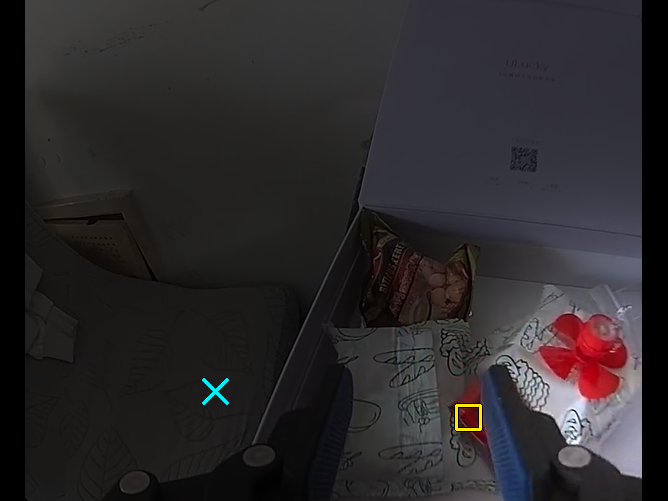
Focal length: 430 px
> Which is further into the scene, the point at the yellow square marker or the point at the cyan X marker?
The point at the cyan X marker, by depth.
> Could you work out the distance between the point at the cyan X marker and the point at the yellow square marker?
They're about 49.4 centimeters apart.
